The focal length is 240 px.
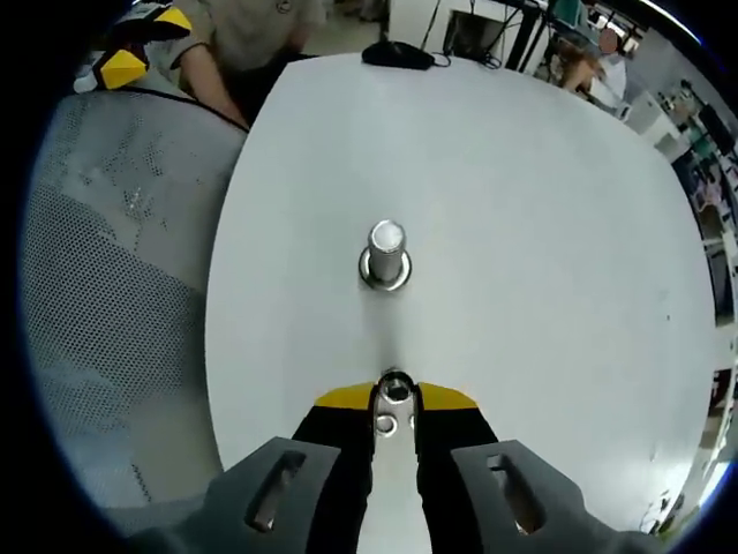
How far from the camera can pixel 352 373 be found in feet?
0.54

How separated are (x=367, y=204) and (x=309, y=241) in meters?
0.06

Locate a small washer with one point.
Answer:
(396, 388)

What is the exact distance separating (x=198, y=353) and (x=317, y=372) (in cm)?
13.3

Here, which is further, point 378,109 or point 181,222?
point 378,109

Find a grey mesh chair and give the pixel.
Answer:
(115, 289)

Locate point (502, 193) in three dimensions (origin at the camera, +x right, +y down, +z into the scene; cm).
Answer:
(11.5, -8.3, 21.0)

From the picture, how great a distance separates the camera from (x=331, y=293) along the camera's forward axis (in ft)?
0.59

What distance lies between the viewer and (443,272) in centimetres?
18.7

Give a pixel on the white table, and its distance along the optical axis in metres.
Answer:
(519, 231), 0.200 metres

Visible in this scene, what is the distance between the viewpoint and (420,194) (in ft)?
0.67

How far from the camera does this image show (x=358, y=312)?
17.7 cm

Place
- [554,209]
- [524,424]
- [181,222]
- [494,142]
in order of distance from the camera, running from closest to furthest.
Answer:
[524,424], [181,222], [554,209], [494,142]

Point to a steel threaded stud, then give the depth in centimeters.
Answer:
(385, 252), 11.7 centimeters

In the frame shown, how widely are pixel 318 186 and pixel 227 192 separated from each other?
0.10m

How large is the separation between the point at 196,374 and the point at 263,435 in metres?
0.09

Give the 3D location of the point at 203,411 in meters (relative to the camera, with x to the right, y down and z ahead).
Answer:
(-0.174, 0.128, 0.158)

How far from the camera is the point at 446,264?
0.19 meters

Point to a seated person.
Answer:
(248, 35)

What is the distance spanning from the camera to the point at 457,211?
0.20 meters

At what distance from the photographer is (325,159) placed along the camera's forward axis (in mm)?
214

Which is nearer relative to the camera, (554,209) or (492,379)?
(492,379)
